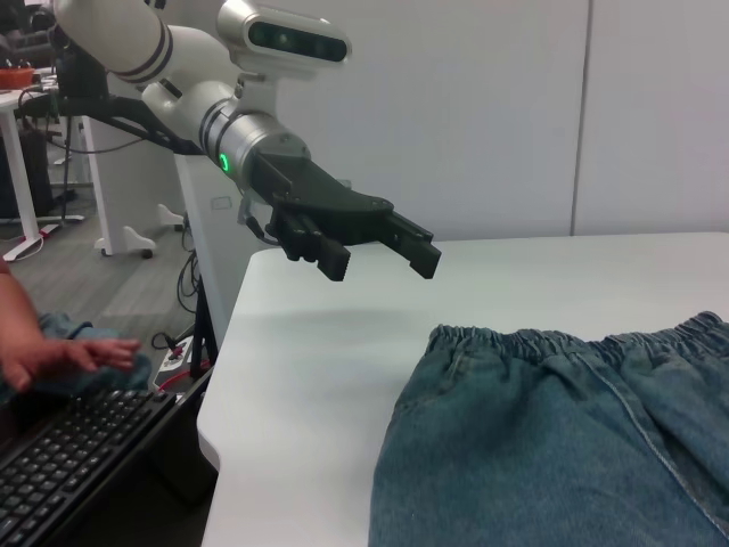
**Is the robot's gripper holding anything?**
No, the gripper is empty.

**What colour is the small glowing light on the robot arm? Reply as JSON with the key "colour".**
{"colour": "green"}

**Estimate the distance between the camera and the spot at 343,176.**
About 80.6 cm from the camera.

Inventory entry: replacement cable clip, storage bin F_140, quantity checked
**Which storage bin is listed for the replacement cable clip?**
Bin F_140

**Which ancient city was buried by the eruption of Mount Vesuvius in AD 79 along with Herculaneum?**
Pompeii

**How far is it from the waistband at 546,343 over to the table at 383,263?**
Around 28.2 cm, point to point.

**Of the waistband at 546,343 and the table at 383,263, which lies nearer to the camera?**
The closer one is the waistband.

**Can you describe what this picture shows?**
A robot arm with a black gripper reaches over a white table where a denim garment is lying, while a person's hand hovers near a keyboard on the left.

